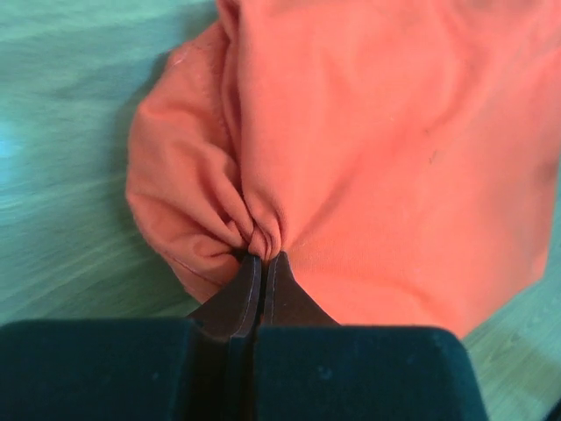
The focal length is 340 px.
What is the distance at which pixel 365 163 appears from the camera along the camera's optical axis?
165mm

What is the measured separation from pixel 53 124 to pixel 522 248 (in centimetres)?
29.9

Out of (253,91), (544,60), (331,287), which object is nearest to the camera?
(253,91)

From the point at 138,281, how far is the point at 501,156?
0.238 m

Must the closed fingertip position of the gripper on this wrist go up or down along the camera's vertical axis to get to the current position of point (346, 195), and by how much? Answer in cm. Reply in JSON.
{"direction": "up", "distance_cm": 2.8}

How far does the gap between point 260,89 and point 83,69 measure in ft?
0.193

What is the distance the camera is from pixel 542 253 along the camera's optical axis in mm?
272

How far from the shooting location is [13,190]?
10.6cm

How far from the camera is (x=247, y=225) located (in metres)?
0.131

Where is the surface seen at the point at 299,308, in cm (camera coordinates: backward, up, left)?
(-8.4, -2.3, -0.4)

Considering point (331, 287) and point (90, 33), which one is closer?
point (90, 33)

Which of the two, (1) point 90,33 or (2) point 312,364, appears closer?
(2) point 312,364

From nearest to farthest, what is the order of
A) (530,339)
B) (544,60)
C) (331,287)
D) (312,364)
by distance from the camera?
1. (312,364)
2. (331,287)
3. (544,60)
4. (530,339)

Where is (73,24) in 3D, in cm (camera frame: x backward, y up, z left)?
(-10.4, 5.8, 6.4)

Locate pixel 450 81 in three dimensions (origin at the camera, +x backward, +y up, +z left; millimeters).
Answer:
(-190, 75, -94)

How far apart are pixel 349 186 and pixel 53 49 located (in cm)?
12.2

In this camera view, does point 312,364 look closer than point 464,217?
Yes

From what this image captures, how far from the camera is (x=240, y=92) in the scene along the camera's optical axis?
0.419ft

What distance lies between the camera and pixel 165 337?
0.033 m

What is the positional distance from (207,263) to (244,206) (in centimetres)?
2.5

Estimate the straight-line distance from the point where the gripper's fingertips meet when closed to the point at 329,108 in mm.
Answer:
70

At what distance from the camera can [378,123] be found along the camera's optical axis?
0.547 ft

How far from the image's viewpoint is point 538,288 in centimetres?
33.8

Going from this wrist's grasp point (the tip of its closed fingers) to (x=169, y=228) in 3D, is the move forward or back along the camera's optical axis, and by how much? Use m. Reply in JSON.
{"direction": "back", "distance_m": 0.024}

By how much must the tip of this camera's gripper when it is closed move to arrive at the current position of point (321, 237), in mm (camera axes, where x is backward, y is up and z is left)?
(-6, 9, -24)

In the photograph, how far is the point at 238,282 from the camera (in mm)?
103

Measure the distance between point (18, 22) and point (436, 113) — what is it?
0.184 meters
